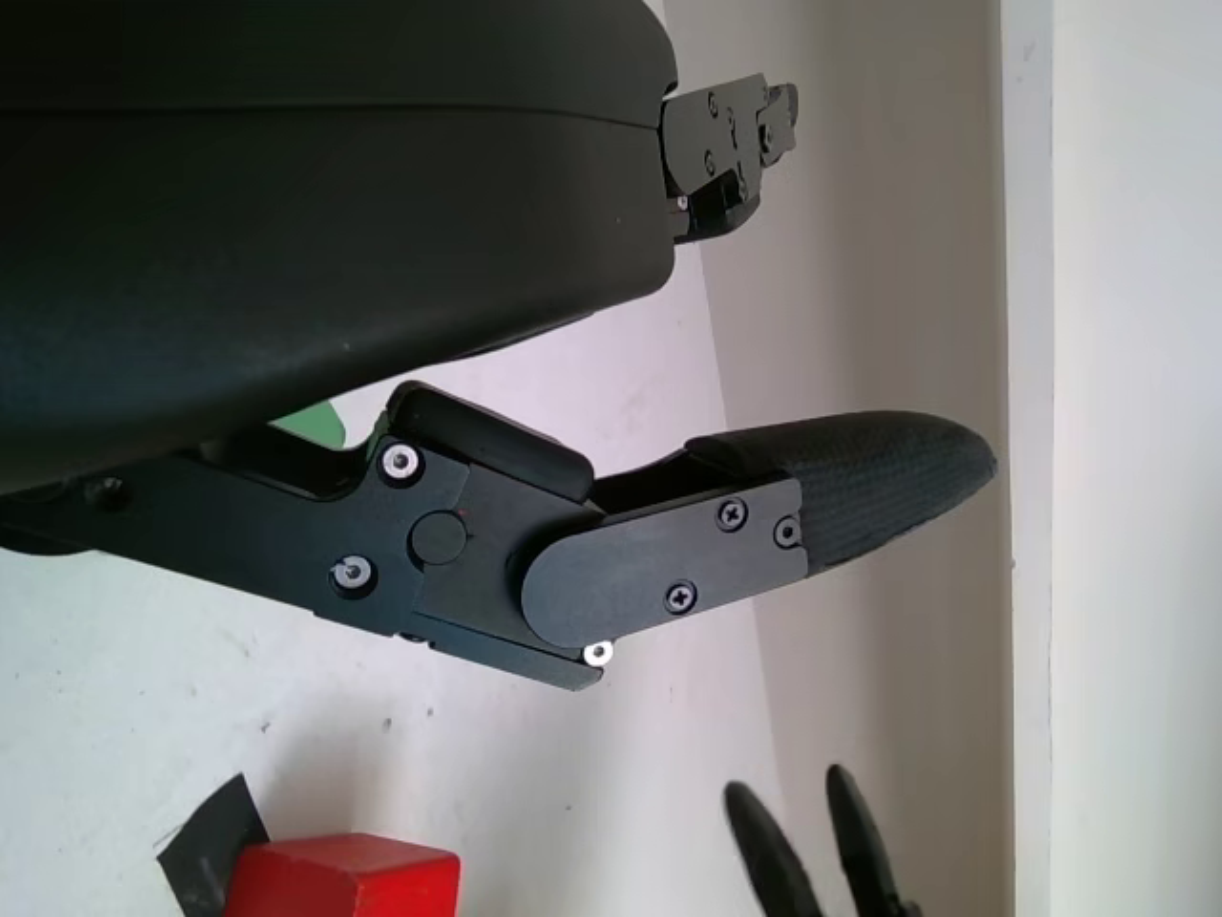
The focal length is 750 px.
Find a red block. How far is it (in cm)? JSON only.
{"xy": [346, 874], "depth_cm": 18.4}
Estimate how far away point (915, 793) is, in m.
0.700
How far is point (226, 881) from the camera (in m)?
0.193
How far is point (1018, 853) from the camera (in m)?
0.682
